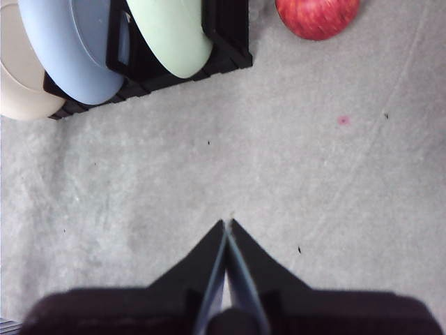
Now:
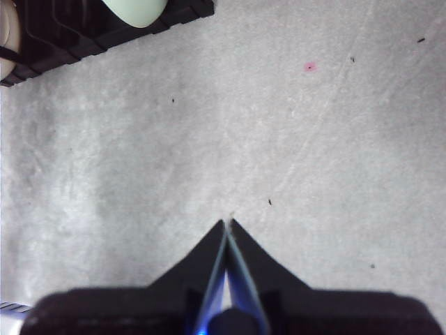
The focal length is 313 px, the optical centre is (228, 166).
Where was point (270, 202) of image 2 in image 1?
[299, 250]
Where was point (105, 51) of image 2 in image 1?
[149, 93]
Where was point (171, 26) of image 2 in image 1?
[212, 75]
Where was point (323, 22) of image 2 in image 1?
[357, 79]
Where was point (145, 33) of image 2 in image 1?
[187, 80]
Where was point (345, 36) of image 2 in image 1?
[379, 94]
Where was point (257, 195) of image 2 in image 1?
[287, 242]
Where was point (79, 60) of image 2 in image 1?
[124, 100]
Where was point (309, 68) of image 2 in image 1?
[343, 121]
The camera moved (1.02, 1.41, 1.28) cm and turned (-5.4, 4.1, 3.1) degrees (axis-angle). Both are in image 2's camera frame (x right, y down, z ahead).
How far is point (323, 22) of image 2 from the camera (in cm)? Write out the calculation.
Same point in image 1: (357, 79)
Lens distortion: small
Corrected for the turn = (357, 79) rotated by (5.4, -4.1, -3.1) degrees = (329, 43)
Shift in y = 43 − 22 = 21 px
Pixels from centre = 43 − 166 = -123 px
Depth = (focal length × move down − pixels from centre × move ahead) / shift = (313 × 1.41 − (-123) × 1.28) / 21 = (441.33 − (-157.44)) / 21 = 598.77 / 21 = 28.5 cm
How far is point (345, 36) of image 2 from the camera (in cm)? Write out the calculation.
Same point in image 1: (379, 94)
Lens distortion: small
Corrected for the turn = (379, 94) rotated by (5.4, -4.1, -3.1) degrees = (351, 57)
Shift in y = 57 − 36 = 21 px
Pixels from centre = 57 − 166 = -109 px
Depth = (focal length × move down − pixels from centre × move ahead) / shift = (313 × 1.41 − (-109) × 1.28) / 21 = (441.33 − (-139.52)) / 21 = 580.85 / 21 = 27.7 cm
